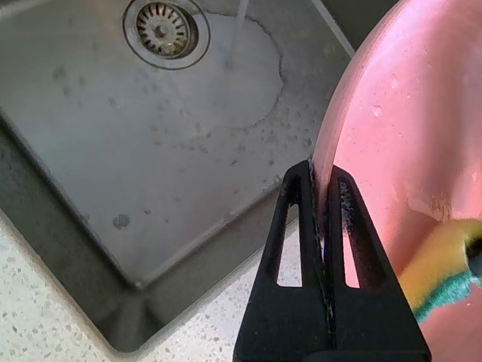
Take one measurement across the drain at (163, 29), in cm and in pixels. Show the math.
Actual size ≈ 11.8 cm
Edges: (123, 29), (209, 29)
Size in the image = 209 - 123 = 86 px
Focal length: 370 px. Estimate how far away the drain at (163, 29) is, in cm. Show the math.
Depth = focal length × actual size / size in the image = 370 × 11.8 / 86 = 50.8 cm
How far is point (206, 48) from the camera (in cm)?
53.8
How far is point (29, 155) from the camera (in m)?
0.433
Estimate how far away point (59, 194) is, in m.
0.443
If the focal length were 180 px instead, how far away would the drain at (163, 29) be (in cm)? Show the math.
Depth = focal length × actual size / size in the image = 180 × 11.8 / 86 = 24.7 cm
